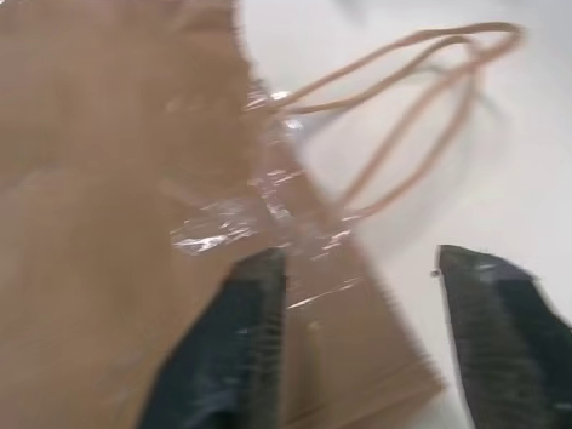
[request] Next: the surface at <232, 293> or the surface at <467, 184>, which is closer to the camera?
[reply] That would be the surface at <232, 293>.
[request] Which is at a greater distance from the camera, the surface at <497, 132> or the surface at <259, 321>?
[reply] The surface at <497, 132> is the farther one.
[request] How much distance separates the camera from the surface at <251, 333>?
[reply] About 0.069 meters.
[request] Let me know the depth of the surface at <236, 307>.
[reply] Roughly 0.075 meters from the viewpoint.
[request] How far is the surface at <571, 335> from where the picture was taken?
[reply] It's about 0.065 meters away.
